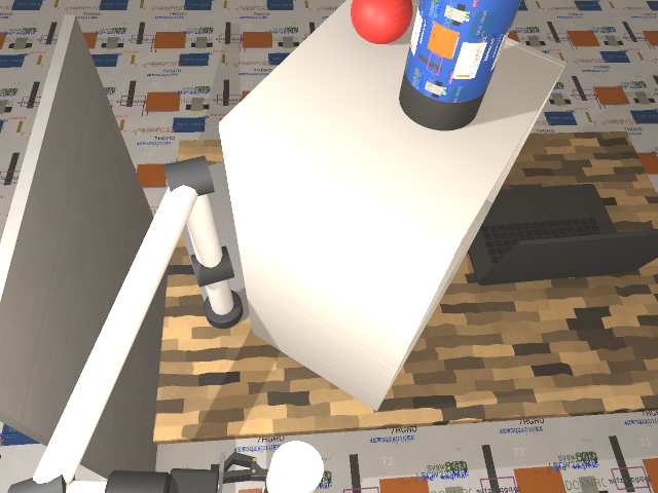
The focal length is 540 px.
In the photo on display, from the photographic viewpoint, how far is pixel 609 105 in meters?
2.31

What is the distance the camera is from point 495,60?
1.686 feet

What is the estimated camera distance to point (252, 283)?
84.0 cm

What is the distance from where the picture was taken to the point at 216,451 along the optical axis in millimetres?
1492

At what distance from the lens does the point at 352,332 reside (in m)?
0.77

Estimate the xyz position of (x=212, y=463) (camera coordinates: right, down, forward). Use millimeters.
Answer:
(-317, 592, 1475)

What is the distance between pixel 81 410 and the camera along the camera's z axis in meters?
0.65

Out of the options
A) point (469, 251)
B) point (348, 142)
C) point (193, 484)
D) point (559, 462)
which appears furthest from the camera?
point (559, 462)

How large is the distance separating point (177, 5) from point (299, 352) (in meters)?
2.12

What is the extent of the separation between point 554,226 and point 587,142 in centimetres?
30.5

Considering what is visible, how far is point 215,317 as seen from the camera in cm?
100.5

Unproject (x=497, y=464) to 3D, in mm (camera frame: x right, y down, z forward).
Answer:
(470, 610, 1514)

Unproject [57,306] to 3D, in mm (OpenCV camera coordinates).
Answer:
(-433, 96, 864)

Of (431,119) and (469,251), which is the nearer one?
(431,119)

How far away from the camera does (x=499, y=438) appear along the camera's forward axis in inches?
61.15

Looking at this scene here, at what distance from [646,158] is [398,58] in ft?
6.34

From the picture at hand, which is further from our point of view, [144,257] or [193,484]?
[144,257]

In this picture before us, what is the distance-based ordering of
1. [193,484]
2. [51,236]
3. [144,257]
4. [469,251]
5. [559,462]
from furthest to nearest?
[559,462] → [469,251] → [51,236] → [144,257] → [193,484]

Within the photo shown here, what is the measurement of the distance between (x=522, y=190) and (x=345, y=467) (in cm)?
87.3

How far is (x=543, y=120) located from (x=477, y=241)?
1327mm

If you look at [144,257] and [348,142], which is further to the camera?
[144,257]

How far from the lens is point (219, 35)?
2408mm

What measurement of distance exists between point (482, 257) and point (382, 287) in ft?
1.89
